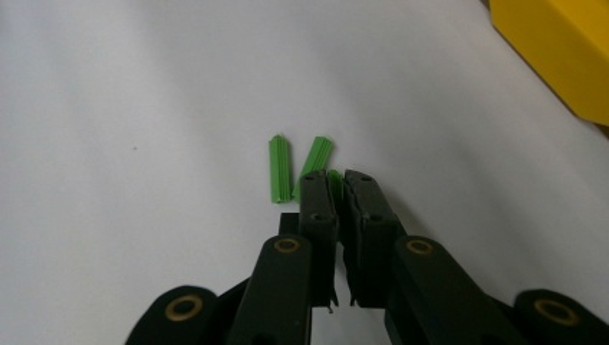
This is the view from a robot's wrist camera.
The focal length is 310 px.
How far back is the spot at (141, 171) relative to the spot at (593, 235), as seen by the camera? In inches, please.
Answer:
1.0 in
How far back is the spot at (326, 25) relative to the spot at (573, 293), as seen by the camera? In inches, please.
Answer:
1.3 in
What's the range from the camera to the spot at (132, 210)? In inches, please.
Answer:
4.9 in
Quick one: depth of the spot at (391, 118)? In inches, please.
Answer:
4.7 in
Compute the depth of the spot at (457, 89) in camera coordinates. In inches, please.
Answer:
4.7 in
